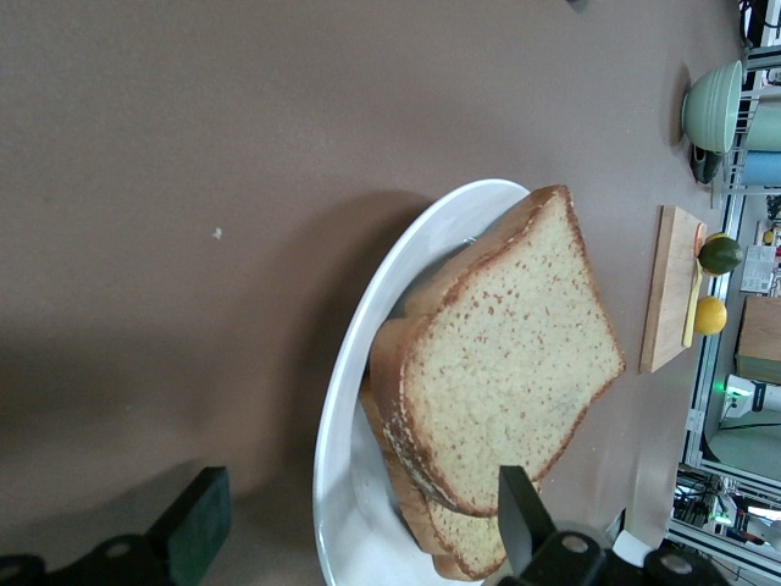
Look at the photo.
<question>Is the speckled light-brown bread slice at pixel (494,363) right of the gripper or left of it?</question>
<answer>Right</answer>
<question>Would moving the gripper 5.8cm in its pointing direction leave it still before the plate at pixel (367,546)? Reply YES or NO.</question>
<answer>NO</answer>
<question>distance camera the speckled light-brown bread slice at pixel (494,363)</question>
<answer>20.1cm</answer>
<question>In the wrist camera, up or down from the end effector centerline, how far is the plate at pixel (367,546)?</question>
<answer>Down: 4.6cm</answer>
